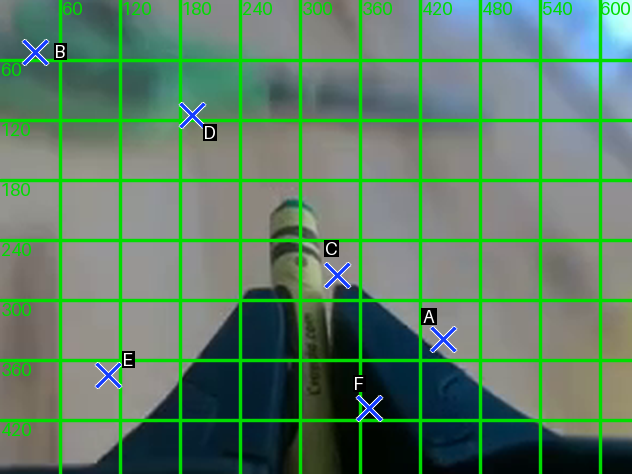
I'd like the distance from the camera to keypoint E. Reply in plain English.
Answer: I'd say 151 mm.
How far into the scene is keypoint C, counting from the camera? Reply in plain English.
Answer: It's roughly 196 mm from the lens.
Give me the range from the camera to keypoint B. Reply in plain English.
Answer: It's roughly 216 mm from the lens.
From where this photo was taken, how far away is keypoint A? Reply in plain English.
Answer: The camera is 191 mm from keypoint A.
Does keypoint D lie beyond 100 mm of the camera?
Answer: Yes.
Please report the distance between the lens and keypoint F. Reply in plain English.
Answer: 73 mm, roughly.
